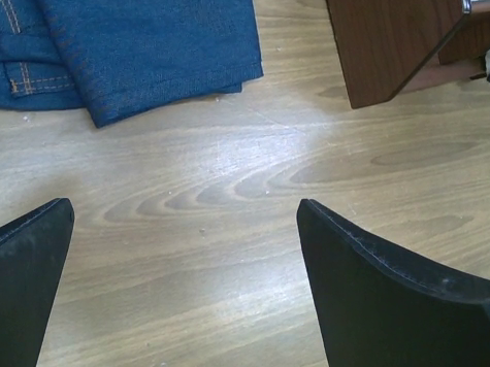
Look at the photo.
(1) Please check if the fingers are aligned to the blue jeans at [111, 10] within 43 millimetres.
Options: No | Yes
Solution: No
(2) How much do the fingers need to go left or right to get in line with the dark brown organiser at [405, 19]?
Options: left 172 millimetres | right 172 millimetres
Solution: right 172 millimetres
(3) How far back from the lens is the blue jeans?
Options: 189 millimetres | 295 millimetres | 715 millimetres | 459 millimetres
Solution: 295 millimetres
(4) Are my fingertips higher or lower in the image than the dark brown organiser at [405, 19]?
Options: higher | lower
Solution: lower
